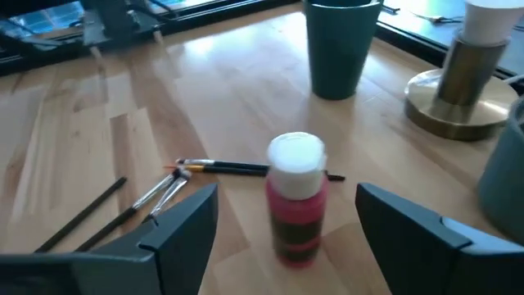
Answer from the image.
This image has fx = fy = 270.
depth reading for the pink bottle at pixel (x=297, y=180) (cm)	11.8
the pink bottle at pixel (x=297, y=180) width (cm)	2.9
